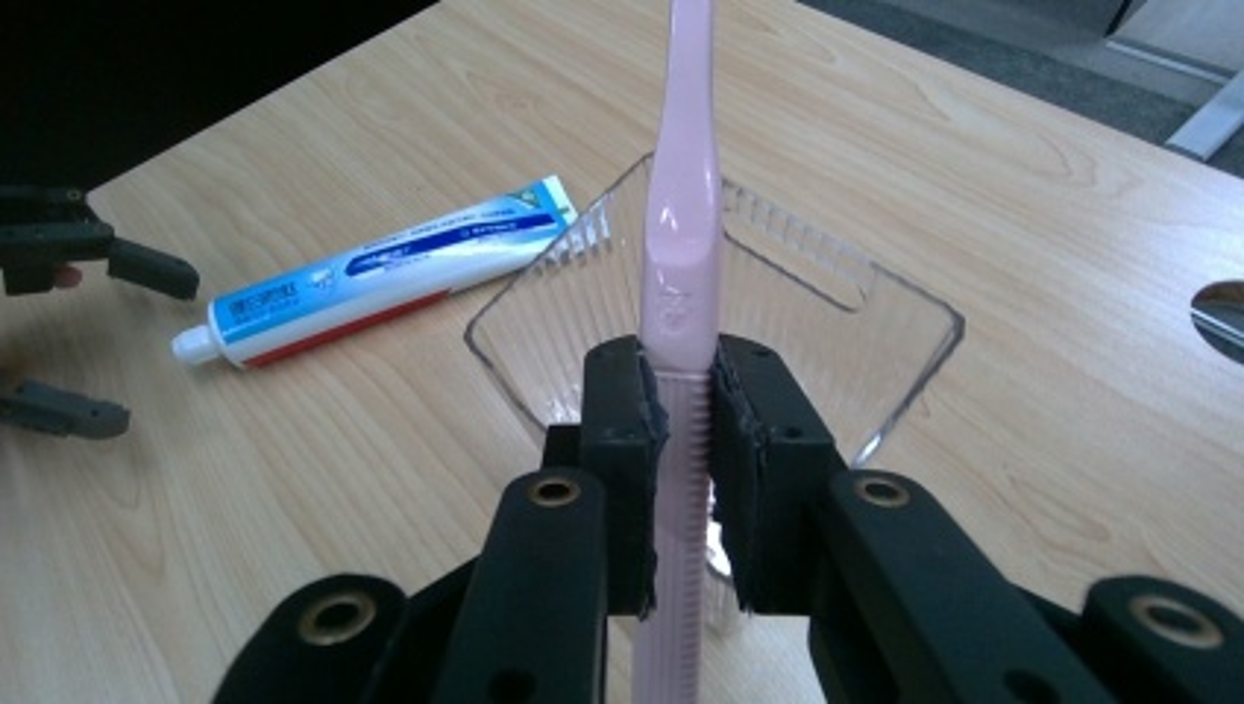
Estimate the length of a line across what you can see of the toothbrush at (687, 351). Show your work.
Actual size ~ 1.1 cm
Endpoints: (645, 350), (715, 353)
Size in pixels = sqrt((715 - 645)**2 + (353 - 350)**2) = 70 px
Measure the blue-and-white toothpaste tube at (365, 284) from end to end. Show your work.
Actual size ~ 20.9 cm
Endpoints: (178, 354), (574, 208)
Size in pixels = sqrt((574 - 178)**2 + (354 - 208)**2) = 422 px
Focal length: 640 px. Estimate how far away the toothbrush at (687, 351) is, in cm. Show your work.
Depth = focal length * actual size / size in pixels = 640 * 1.1 / 70 = 10.1 cm
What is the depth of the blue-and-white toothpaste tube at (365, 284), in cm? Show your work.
Depth = focal length * actual size / size in pixels = 640 * 20.9 / 422 = 31.7 cm
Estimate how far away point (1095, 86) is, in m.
1.261
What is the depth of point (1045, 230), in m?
0.316
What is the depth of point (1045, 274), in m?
0.302
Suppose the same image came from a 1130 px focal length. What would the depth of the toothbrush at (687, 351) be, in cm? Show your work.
Depth = focal length * actual size / size in pixels = 1130 * 1.1 / 70 = 17.8 cm
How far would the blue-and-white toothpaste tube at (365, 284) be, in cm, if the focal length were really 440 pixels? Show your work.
Depth = focal length * actual size / size in pixels = 440 * 20.9 / 422 = 21.8 cm
